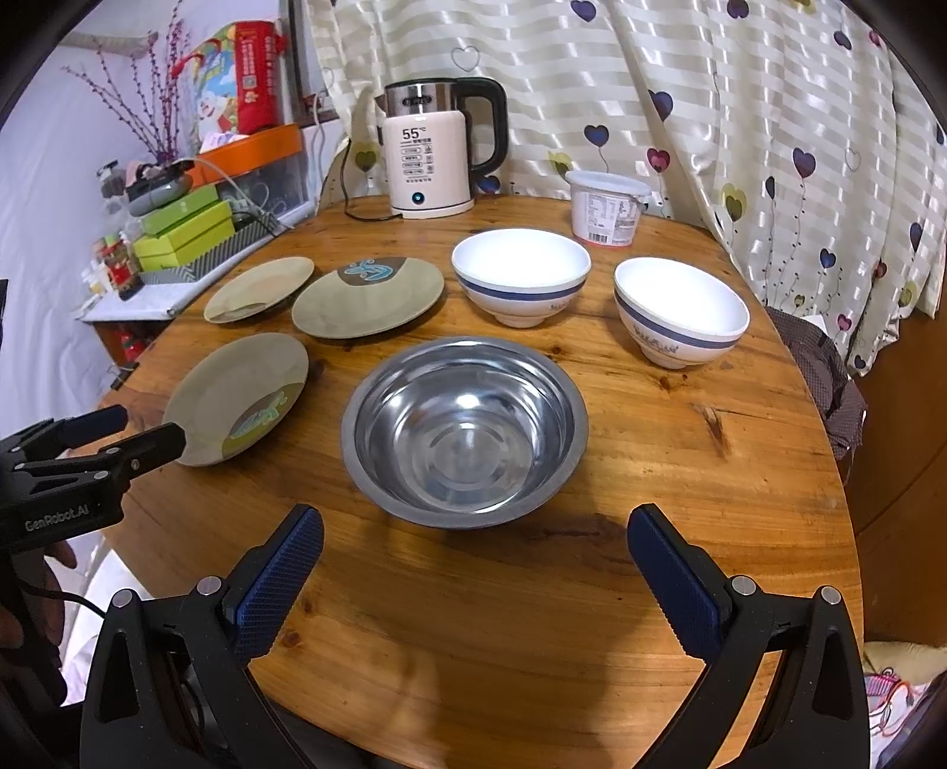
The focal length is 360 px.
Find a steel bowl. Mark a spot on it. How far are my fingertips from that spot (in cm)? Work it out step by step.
Where the fingertips would meet: at (475, 501), depth ≈ 12.9 cm
Steel bowl: at (464, 429), depth ≈ 22.9 cm
Forward = object depth − fingertip depth = 22.9 − 12.9 = 10.0 cm
Right of the fingertips ≈ -0.6 cm
Down from the fingertips ≈ -1.9 cm
Total distance = √(forward² + right² + down²) = √(10.0² + (-0.6)² + (-1.9)²) = 10.2 cm
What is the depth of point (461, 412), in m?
0.24
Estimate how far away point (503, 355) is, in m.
0.23
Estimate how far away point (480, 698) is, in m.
0.12
